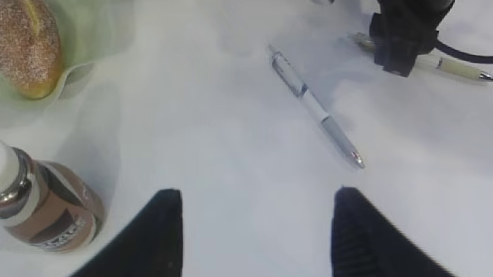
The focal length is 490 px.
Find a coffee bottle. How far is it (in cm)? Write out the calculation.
Position in the image: (43, 204)
Endpoints: (10, 232), (41, 162)
Size in the image = sqrt((41 - 10)**2 + (232 - 162)**2) = 77 px
Actual size ~ 5.1 cm
Depth = focal length * actual size / size in the image = 490 * 5.1 / 77 = 32.5 cm
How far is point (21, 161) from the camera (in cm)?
28.9
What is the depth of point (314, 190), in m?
0.43
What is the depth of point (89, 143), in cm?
45.0
